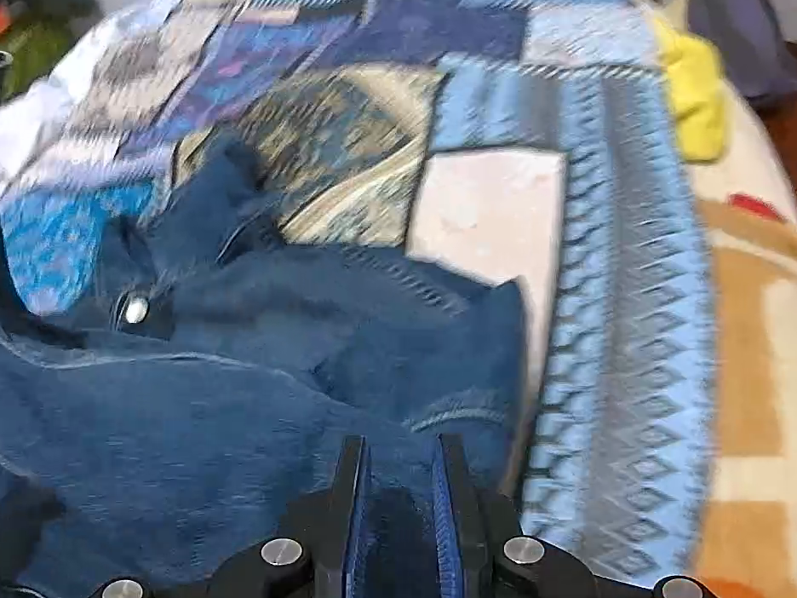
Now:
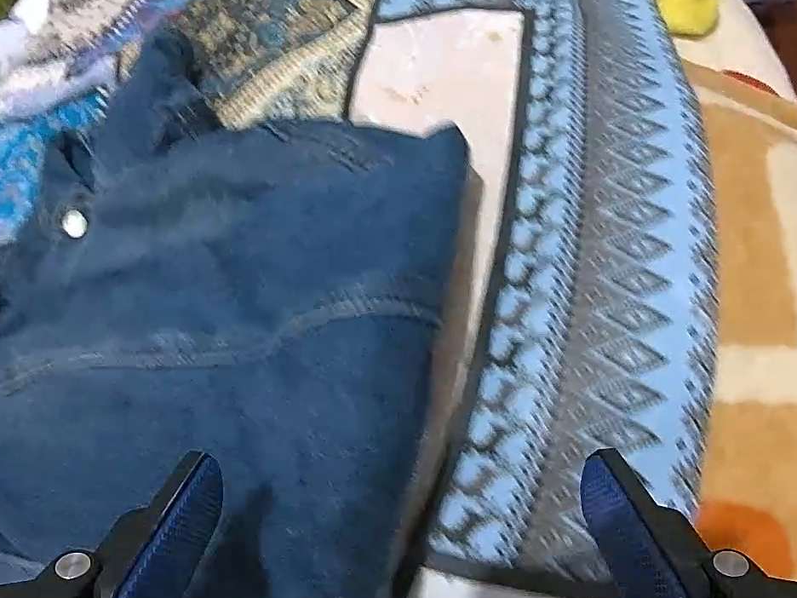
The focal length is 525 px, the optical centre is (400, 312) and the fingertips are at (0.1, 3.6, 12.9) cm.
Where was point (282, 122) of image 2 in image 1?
[347, 245]
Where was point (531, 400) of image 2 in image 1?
[568, 503]
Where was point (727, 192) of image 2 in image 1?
[731, 328]
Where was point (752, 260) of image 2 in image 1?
[748, 385]
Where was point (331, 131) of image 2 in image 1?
[397, 261]
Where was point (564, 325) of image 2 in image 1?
[595, 443]
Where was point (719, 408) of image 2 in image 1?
[714, 506]
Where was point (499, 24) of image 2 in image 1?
[542, 165]
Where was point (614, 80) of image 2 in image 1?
[639, 224]
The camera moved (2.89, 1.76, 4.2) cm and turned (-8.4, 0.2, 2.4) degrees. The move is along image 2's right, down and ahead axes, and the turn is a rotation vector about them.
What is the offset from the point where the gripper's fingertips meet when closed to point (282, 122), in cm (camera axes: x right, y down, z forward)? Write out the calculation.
In image 1: (347, 245)
Lens distortion: too large to triangulate
Depth by eye ≈ 26.3 cm
Right of the camera ≈ -6.3 cm
Down from the camera ≈ -10.2 cm
From the fingertips = (right, down, depth) − fingertips = (-6.3, -10.2, 26.3) − (0.1, 3.6, 12.9) = (-6.4, -13.8, 13.4) cm
Between the fingers? no
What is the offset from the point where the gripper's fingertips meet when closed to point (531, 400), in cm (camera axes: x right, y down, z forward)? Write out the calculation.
In image 1: (568, 503)
Lens distortion: too large to triangulate
Depth by eye ≈ 17.5 cm
Right of the camera = (x − centre x) × depth ÷ focal length = (531 − 400) × 17.5 ÷ 525 = 4.4 cm
Down from the camera = (y − centre y) × depth ÷ focal length = (400 − 312) × 17.5 ÷ 525 = 2.9 cm
From the fingertips = (right, down, depth) − fingertips = (4.4, 2.9, 17.5) − (0.1, 3.6, 12.9) = (4.3, -0.7, 4.6) cm
Between the fingers? no
